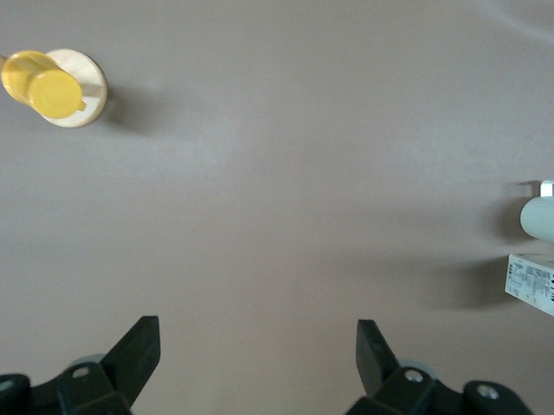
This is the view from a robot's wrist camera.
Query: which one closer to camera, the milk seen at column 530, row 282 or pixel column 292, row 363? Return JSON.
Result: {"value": "milk seen at column 530, row 282"}
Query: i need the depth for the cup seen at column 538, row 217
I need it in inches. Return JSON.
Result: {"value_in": 21.5}
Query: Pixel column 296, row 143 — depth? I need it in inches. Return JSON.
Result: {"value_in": 23.1}
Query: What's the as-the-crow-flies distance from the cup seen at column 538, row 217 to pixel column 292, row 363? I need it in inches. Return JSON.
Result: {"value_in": 19.6}
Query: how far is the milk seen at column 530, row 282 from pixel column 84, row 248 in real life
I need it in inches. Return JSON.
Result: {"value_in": 30.7}
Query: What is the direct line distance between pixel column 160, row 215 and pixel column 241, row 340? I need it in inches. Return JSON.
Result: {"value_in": 10.9}
